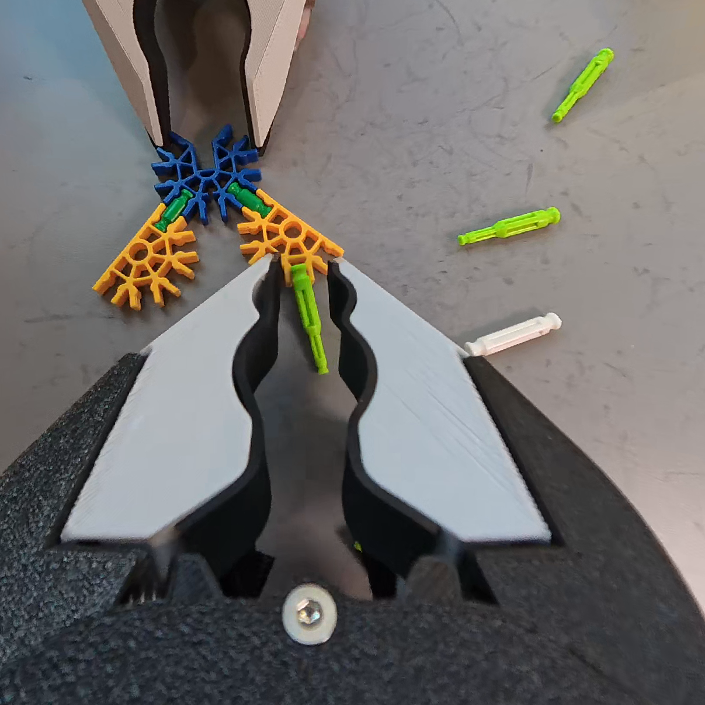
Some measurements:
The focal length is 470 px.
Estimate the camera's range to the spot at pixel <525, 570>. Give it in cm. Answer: about 6.5 cm
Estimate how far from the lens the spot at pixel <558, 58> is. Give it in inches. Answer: about 7.4 in
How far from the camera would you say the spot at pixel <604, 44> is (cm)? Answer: about 19.2 cm
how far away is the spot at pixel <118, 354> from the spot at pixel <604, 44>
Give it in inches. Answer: about 8.8 in
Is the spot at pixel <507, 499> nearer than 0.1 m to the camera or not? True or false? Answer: true
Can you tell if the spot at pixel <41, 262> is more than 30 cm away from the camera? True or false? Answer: false
